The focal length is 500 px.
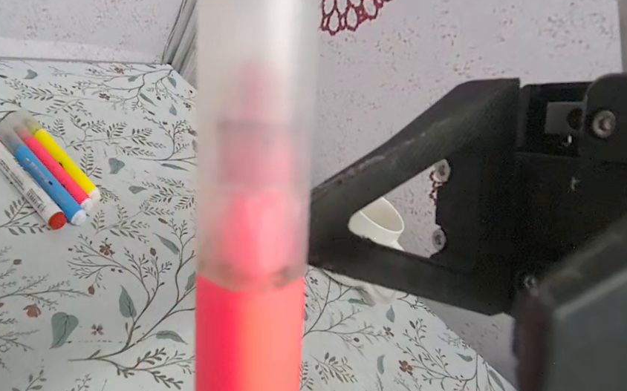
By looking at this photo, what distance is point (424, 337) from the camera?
63.3 cm

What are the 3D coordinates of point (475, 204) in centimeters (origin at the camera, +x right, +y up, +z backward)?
(4.6, -0.3, -15.6)

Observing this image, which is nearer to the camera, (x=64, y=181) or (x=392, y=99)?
(x=64, y=181)

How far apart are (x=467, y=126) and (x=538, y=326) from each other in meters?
0.09

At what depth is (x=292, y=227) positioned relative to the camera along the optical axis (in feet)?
0.21

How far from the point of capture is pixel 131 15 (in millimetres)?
755

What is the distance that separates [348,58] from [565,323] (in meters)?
0.72

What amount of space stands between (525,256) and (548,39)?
1.821 feet

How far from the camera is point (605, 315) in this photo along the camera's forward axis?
7.1 cm

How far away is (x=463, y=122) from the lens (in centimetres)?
14.8

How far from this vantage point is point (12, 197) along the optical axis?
41.8 cm

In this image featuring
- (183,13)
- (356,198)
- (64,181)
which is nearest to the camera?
(356,198)

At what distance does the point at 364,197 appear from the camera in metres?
0.13

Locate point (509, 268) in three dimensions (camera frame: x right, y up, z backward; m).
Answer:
(0.060, -0.022, -0.165)

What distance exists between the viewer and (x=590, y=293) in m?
0.07

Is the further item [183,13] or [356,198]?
[183,13]

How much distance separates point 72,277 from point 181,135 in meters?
0.31

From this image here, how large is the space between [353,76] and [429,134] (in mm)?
636

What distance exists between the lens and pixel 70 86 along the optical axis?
608 mm

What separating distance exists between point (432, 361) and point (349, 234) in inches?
20.21

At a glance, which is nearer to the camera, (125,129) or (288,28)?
(288,28)

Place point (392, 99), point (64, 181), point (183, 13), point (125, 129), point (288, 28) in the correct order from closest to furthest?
point (288, 28), point (64, 181), point (125, 129), point (392, 99), point (183, 13)

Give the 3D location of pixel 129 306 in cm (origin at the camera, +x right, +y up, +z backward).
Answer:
(-15.8, -8.9, -40.4)
